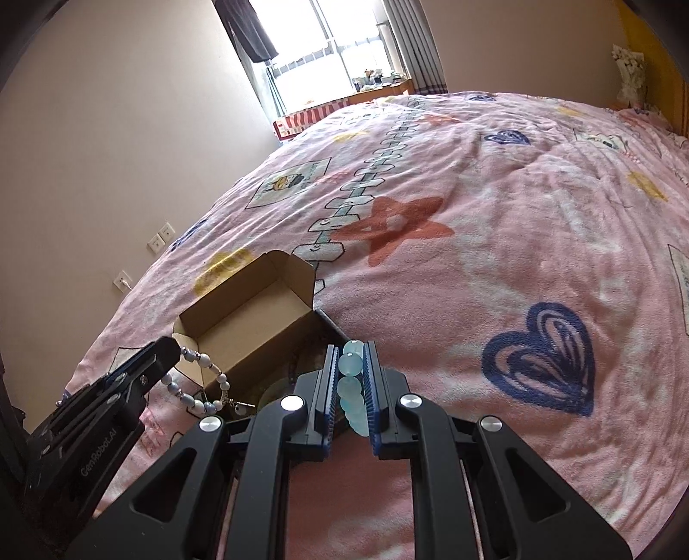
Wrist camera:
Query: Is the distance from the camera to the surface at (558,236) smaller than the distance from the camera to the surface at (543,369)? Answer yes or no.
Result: No.
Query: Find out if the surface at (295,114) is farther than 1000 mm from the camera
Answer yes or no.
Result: Yes.
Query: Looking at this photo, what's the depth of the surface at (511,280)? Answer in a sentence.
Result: The distance from the camera to the surface at (511,280) is 240 mm.
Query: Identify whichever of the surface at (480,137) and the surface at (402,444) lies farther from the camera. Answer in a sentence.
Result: Comparing the surface at (402,444) and the surface at (480,137), the more distant object is the surface at (480,137).
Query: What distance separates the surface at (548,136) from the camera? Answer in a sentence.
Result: The range from the camera to the surface at (548,136) is 447 mm.
